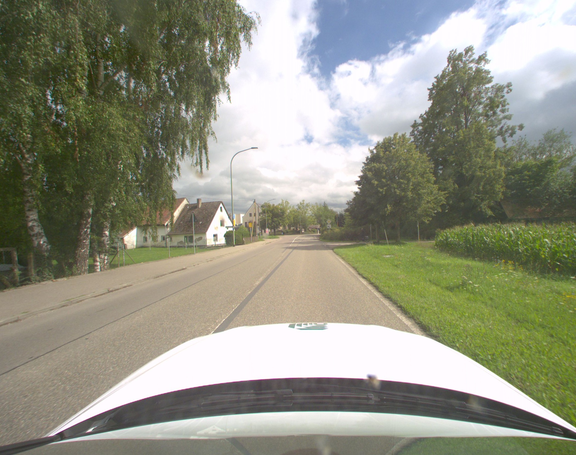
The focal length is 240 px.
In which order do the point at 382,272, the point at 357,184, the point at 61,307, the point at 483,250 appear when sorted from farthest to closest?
1. the point at 357,184
2. the point at 483,250
3. the point at 382,272
4. the point at 61,307

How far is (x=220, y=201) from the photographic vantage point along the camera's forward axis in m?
41.5

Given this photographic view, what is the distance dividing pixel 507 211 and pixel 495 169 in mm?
7135

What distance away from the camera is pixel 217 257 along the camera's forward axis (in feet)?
49.8

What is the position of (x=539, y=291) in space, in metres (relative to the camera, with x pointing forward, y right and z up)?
(5.11, 5.85, -1.46)

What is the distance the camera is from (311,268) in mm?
9903

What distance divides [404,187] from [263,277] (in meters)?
15.2

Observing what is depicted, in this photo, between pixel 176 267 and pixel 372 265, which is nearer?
pixel 372 265

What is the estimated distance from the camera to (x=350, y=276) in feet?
25.7

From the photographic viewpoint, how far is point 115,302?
583 cm

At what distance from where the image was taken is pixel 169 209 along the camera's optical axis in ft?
50.0

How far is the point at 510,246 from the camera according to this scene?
31.1 ft

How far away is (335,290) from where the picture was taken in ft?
20.1

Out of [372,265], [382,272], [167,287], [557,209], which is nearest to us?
[167,287]

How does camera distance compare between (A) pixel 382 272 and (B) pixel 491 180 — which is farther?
(B) pixel 491 180

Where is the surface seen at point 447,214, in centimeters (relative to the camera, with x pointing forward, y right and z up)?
(3248, 2265, 175)

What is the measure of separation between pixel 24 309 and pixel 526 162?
41.1 meters

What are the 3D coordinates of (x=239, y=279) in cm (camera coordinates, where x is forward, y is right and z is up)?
(810, -159, -172)

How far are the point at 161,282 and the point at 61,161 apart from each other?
4.36 m

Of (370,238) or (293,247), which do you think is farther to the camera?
(370,238)

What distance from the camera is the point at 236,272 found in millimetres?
9861

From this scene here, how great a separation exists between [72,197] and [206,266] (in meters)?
5.40

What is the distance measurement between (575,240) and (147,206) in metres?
17.4
